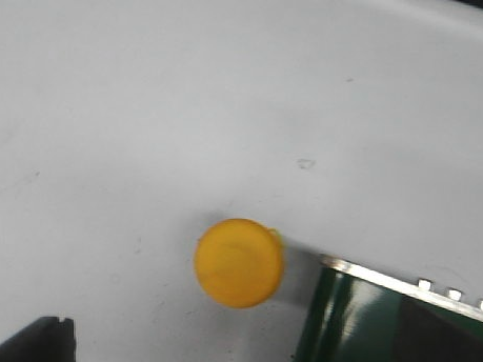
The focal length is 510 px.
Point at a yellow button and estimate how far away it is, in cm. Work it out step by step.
Pixel: (239, 253)
Opposite edges: (195, 263), (283, 263)
Span in the image = 283 - 195 = 88 px
True span ≈ 3.8 cm
Distance from the camera = focal length · true span / span in the image = 510 · 3.8 / 88 = 22.0 cm
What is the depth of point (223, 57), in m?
0.298
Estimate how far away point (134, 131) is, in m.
0.294
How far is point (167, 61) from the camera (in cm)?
29.7
